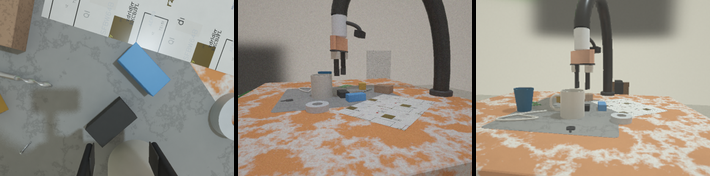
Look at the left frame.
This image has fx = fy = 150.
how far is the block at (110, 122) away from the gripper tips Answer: Estimated at 66 millimeters.
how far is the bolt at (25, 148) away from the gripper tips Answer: Estimated at 167 millimeters.
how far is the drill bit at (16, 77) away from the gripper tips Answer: Estimated at 180 millimeters.
